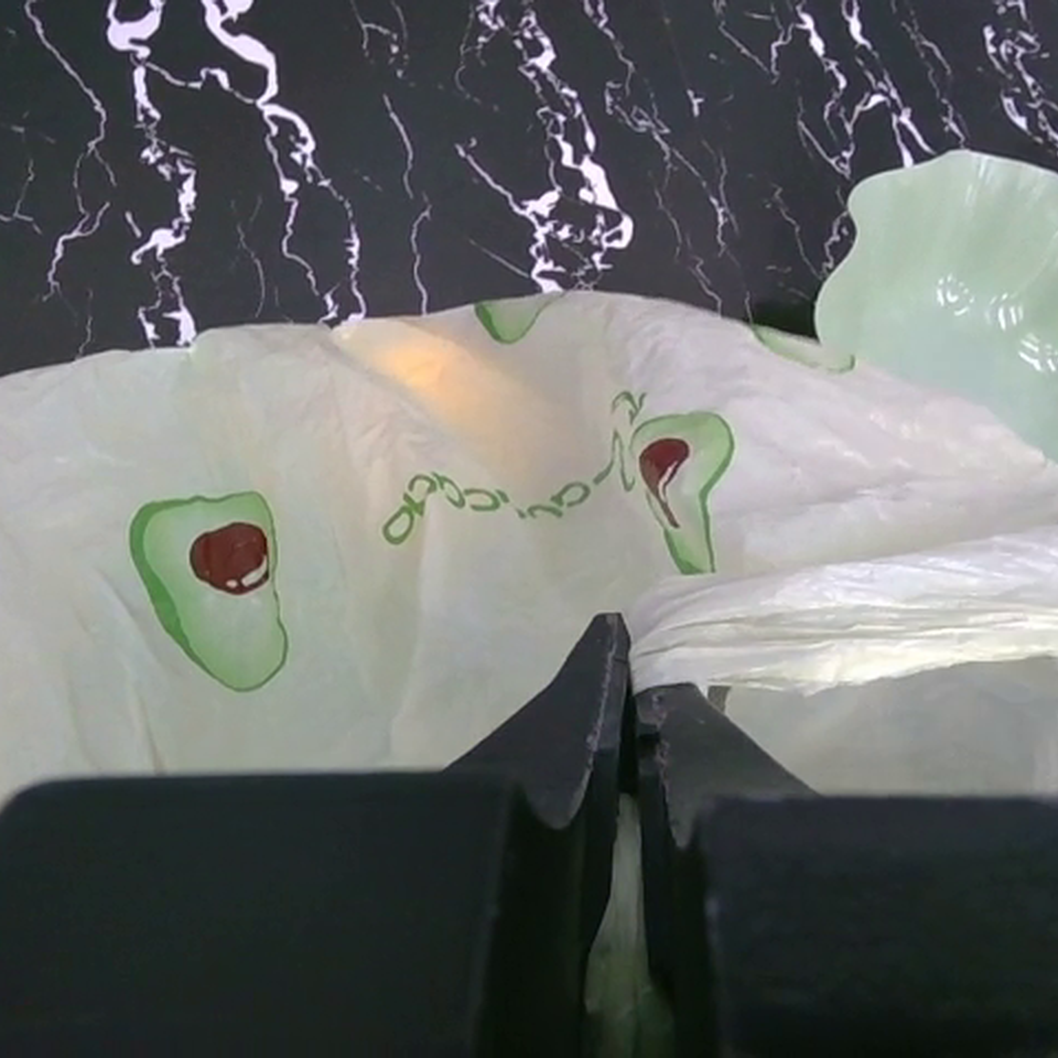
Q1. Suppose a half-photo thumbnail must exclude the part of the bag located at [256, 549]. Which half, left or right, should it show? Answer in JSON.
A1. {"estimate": "right"}

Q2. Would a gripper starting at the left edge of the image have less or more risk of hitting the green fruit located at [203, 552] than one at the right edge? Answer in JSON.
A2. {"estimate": "more"}

